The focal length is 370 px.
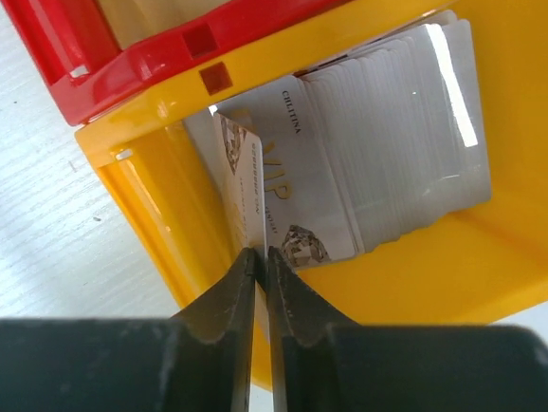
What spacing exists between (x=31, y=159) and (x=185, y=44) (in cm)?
11.7

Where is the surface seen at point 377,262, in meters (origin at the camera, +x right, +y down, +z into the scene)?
(0.050, 0.027, 0.180)

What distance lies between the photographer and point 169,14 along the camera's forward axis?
15.4cm

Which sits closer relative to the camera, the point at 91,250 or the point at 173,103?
the point at 173,103

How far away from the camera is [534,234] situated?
15.4 cm

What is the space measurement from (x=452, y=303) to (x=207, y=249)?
3.93 inches

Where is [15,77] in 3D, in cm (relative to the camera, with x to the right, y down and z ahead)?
(-11.2, -5.6, 15.7)

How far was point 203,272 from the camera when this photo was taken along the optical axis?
0.485 feet

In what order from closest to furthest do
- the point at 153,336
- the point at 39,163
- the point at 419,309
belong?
the point at 153,336
the point at 419,309
the point at 39,163

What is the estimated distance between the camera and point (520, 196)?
16.4 centimetres

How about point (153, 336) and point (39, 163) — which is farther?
point (39, 163)

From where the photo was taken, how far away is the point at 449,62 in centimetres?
16.2

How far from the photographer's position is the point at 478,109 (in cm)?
16.9

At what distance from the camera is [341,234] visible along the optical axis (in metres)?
0.183

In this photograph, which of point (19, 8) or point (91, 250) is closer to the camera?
point (19, 8)

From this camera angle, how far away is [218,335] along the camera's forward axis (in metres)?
0.067

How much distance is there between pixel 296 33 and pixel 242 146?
0.151 ft

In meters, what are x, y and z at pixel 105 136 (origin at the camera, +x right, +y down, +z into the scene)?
(-0.052, -0.021, 0.112)

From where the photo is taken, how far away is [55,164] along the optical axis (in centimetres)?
16.9

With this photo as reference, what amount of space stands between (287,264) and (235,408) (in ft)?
0.188

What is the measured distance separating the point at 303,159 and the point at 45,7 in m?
0.109

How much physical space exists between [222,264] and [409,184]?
9.7 cm

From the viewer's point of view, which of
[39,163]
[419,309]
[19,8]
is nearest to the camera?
[19,8]
